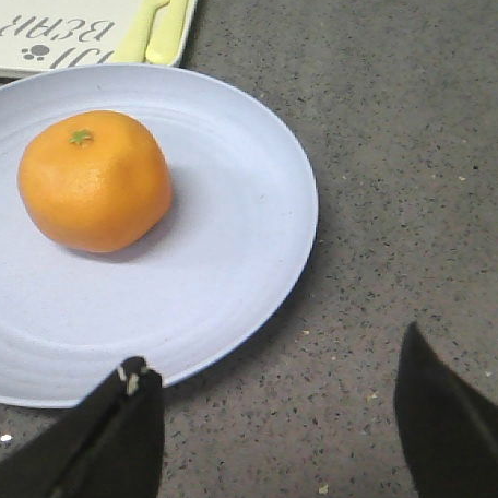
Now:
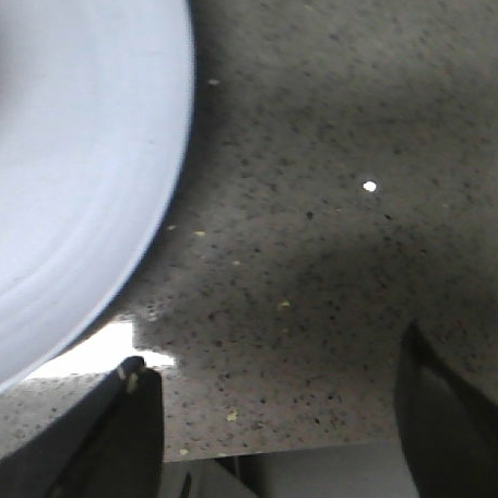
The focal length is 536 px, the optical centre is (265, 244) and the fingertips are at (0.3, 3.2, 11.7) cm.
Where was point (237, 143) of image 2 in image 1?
[336, 278]
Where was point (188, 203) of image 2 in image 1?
[298, 311]
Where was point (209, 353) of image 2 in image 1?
[306, 428]
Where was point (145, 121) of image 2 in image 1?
[279, 247]
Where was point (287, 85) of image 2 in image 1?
[372, 249]
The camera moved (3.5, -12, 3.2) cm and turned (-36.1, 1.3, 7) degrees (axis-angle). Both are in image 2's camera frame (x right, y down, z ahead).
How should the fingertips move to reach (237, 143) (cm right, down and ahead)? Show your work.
Match in image 1: (336, 278)
Lens distortion: small
Corrected for the turn = (336, 278) rotated by (36.1, -1.3, -7) degrees = (316, -107)
Shift in y = -107 - 143 = -250 px
Pixels from centre = -107 - 244 = -351 px
Depth = (focal length * move down - pixels from centre * move ahead) / shift = (536 * (-12) - (-351) * 3.2) / (-250) = (-6432 - (-1123.2)) / (-250) = -5308.8 / (-250) = 21.2 cm
Right of the camera = (x - centre x) * depth / focal length = (237 - 265) * 21.2 / 536 = -1.1 cm
Down from the camera = (y - centre y) * depth / focal length = (143 - 244) * 21.2 / 536 = -4.0 cm
Offset = (right, down, depth) - fingertips = (-1.1, -4.0, 21.2) - (0.3, 3.2, 11.7) = (-1.4, -7.2, 9.5) cm
Is that point where the fingertips would close? no
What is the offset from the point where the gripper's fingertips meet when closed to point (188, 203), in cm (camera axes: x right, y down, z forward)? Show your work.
Match in image 1: (298, 311)
Lens distortion: small
Corrected for the turn = (298, 311) rotated by (36.1, -1.3, -7) degrees = (275, -56)
Shift in y = -56 - 203 = -259 px
Pixels from centre = -56 - 244 = -300 px
Depth = (focal length * move down - pixels from centre * move ahead) / shift = (536 * (-12) - (-300) * 3.2) / (-259) = (-6432 - (-960)) / (-259) = -5472 / (-259) = 21.1 cm
Right of the camera = (x - centre x) * depth / focal length = (188 - 265) * 21.1 / 536 = -3.0 cm
Down from the camera = (y - centre y) * depth / focal length = (203 - 244) * 21.1 / 536 = -1.6 cm
Offset = (right, down, depth) - fingertips = (-3.0, -1.6, 21.1) - (0.3, 3.2, 11.7) = (-3.3, -4.8, 9.4) cm
Is that point where the fingertips would close? no
